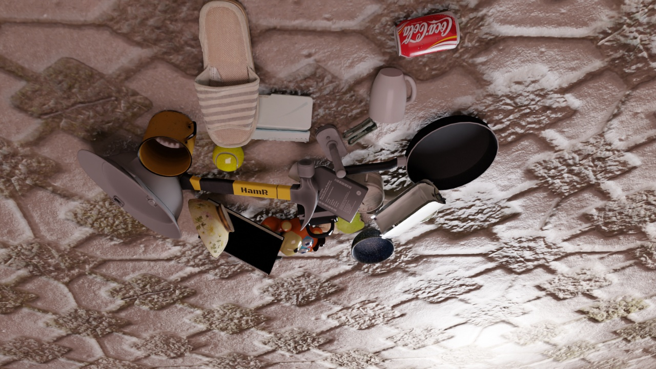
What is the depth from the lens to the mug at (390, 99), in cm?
91.3
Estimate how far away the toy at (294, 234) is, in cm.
118.0
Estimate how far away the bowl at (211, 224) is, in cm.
107.1
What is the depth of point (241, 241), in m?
1.15
